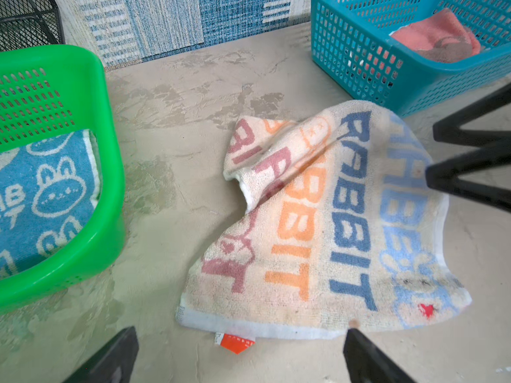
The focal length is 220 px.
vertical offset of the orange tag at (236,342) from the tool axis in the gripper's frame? down: 10.9cm
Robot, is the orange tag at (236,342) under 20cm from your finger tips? yep
